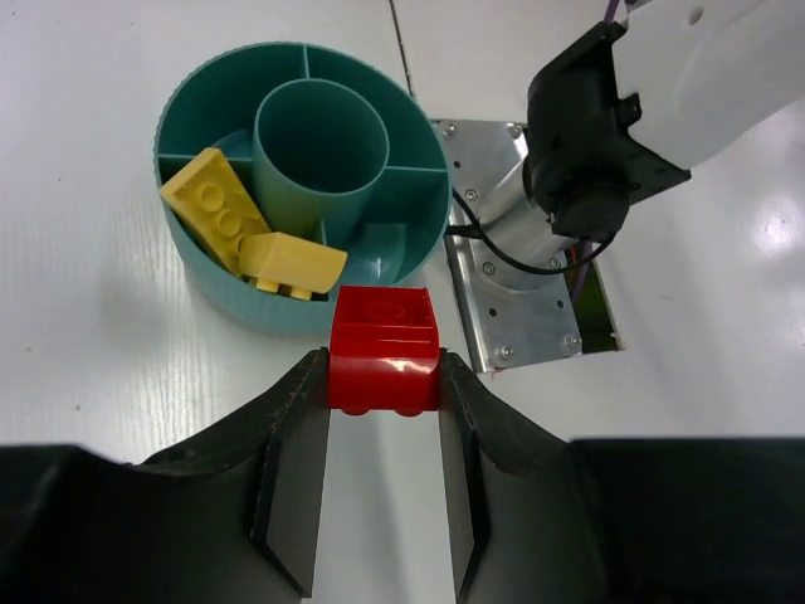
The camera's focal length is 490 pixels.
<question>To back away from the longer yellow lego at (210, 208), should the gripper move toward the left or right side of the image?
(A) left (B) right</question>
<answer>B</answer>
<question>If I put my fingers on the right side of the single red lego at (384, 345), from the camera's view, are they between the single red lego at (384, 345) and the longer yellow lego at (210, 208)?
(A) yes (B) no</question>
<answer>B</answer>
